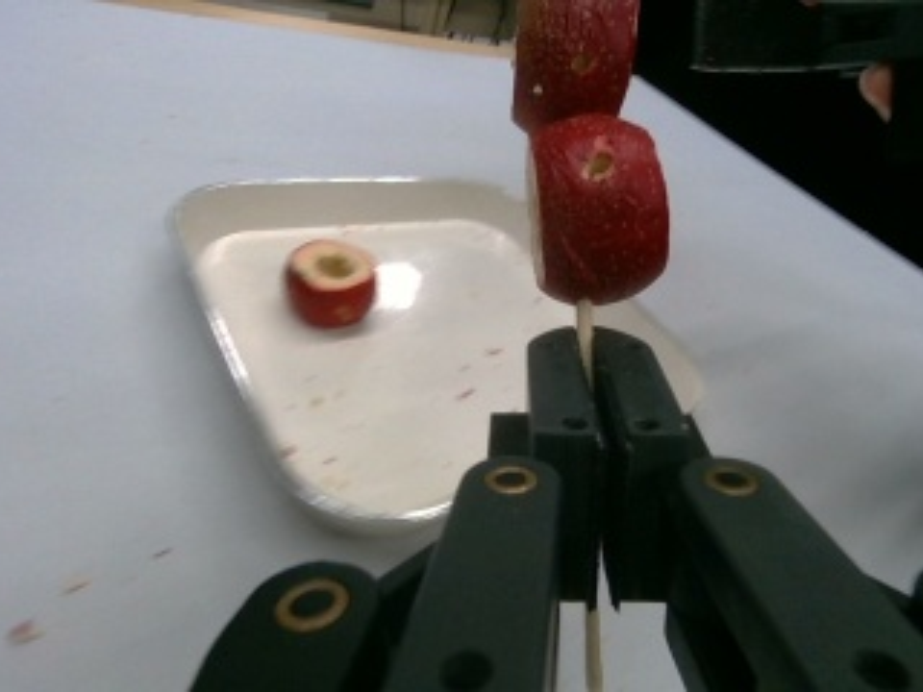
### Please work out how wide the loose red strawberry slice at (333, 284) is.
2.6 cm wide.

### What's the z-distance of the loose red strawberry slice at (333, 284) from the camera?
It's 19.4 cm away.

